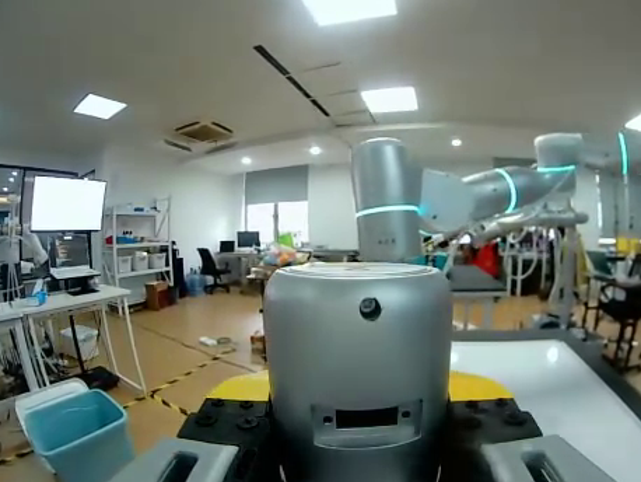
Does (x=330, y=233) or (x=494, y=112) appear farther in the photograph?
(x=330, y=233)

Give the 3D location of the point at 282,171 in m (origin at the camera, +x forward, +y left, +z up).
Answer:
(5.550, 0.756, 1.317)

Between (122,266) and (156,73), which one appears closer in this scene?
(156,73)

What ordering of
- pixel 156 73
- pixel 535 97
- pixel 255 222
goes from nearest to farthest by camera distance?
pixel 156 73, pixel 535 97, pixel 255 222

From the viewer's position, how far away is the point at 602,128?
100.40 inches

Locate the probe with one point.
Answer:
(358, 390)

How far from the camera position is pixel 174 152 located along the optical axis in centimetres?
456.3

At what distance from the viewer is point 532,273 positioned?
148.31 inches

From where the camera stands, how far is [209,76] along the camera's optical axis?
7.922 ft

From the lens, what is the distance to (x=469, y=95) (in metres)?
2.755

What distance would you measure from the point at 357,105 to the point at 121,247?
12.233 ft

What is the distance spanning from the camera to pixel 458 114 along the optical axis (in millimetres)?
3288

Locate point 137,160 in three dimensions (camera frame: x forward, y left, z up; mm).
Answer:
(4085, 3051, 1300)

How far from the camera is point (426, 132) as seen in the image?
3.849 meters

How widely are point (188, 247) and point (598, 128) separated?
7004 millimetres

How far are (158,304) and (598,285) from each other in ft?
17.536

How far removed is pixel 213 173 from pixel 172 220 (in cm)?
130.5

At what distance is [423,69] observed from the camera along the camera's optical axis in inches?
93.37
